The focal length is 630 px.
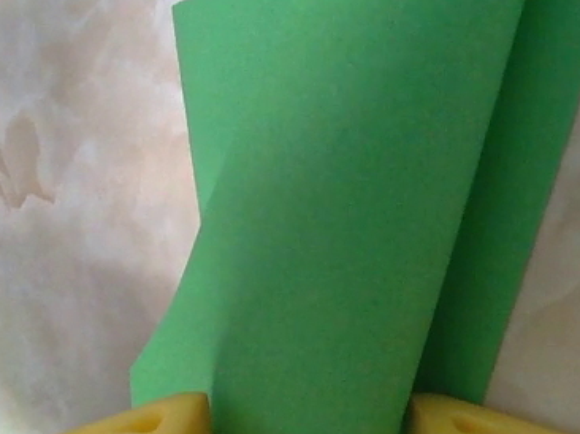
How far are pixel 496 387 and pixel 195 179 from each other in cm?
7.0

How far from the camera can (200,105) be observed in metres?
0.119

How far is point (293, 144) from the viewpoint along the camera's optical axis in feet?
0.260

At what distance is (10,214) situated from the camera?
0.204 meters

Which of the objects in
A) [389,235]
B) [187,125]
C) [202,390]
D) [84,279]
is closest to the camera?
[389,235]

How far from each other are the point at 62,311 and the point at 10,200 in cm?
4.3

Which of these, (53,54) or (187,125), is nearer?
(187,125)

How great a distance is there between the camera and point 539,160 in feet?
0.243

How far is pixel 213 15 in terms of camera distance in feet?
0.366

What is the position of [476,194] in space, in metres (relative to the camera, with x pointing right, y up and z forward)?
(0.024, 0.003, 0.080)

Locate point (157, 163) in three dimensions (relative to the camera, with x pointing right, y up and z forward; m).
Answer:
(-0.029, 0.012, 0.135)

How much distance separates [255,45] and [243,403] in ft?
0.187

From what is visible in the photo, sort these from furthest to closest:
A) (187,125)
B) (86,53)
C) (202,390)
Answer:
(86,53)
(187,125)
(202,390)

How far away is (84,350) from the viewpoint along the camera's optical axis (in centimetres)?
18.0

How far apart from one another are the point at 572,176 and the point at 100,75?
0.112 m

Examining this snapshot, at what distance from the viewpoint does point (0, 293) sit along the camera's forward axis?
0.223 meters

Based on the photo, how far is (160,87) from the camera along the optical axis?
0.130 meters

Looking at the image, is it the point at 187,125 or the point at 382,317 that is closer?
the point at 382,317

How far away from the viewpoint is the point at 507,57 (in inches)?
2.83

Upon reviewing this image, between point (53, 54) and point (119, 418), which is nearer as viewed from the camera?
point (119, 418)

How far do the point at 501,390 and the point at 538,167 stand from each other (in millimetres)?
31

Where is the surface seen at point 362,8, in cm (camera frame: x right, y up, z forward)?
(0.8, 2.4, 7.1)

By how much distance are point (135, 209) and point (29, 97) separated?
0.059 meters
